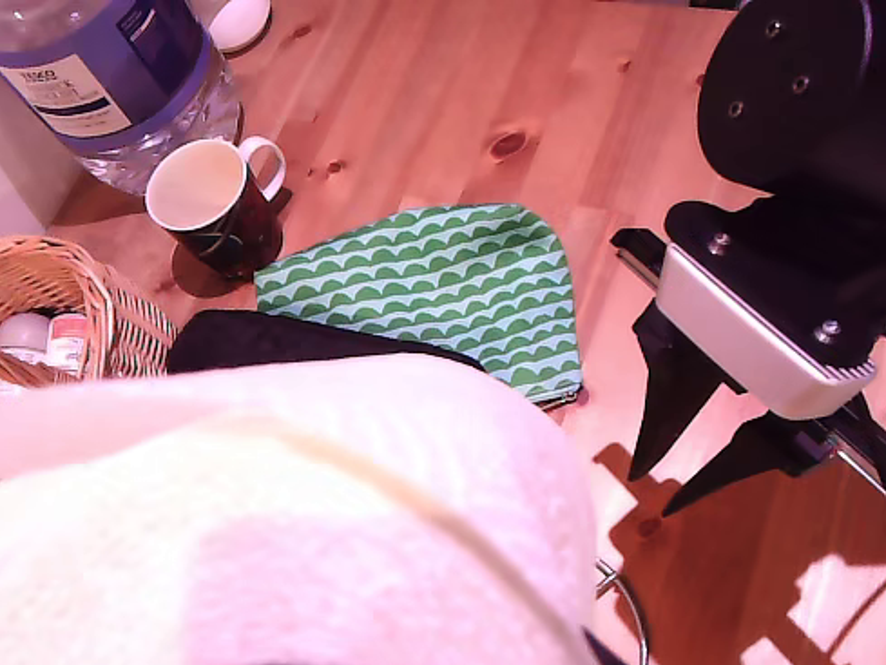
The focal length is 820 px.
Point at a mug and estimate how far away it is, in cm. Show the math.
Location: (203, 198)
Edge pixels: (215, 140), (215, 269)
Span in the image = 269 − 140 = 129 px
Actual span ≈ 9.5 cm
Distance = focal length × actual span / span in the image = 820 × 9.5 / 129 = 60.4 cm
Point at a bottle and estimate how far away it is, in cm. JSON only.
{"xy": [127, 77], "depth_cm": 60.6}
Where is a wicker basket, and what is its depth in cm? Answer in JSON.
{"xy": [9, 276], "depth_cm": 61.2}
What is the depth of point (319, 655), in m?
0.093
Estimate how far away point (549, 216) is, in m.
0.621
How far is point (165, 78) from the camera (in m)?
0.628
